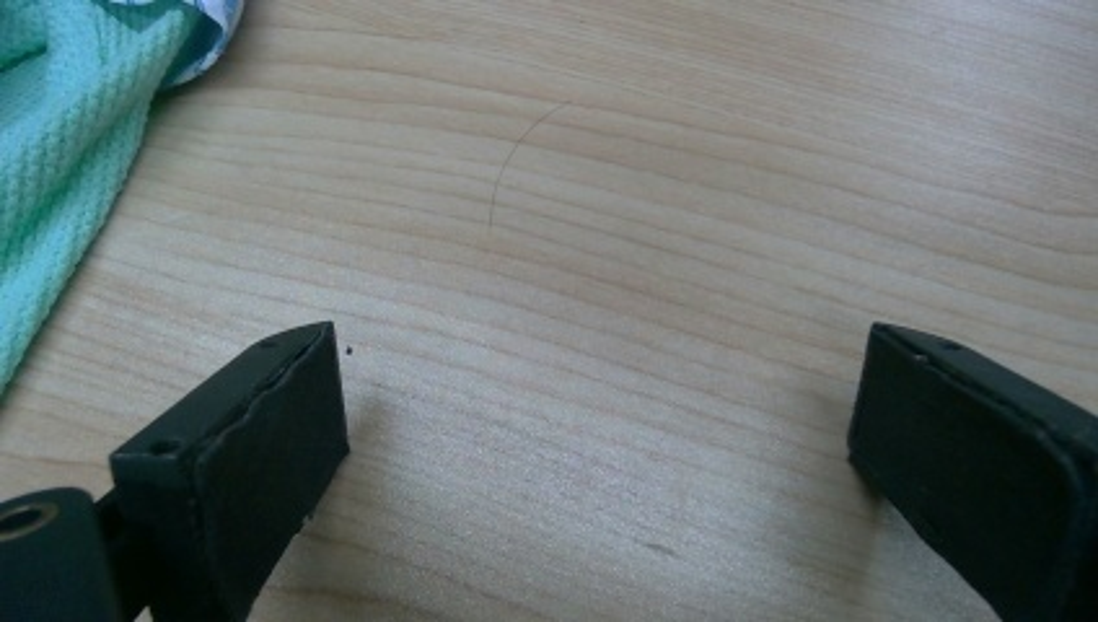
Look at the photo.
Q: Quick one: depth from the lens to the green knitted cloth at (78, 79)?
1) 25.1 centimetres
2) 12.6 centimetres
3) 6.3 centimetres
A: 2)
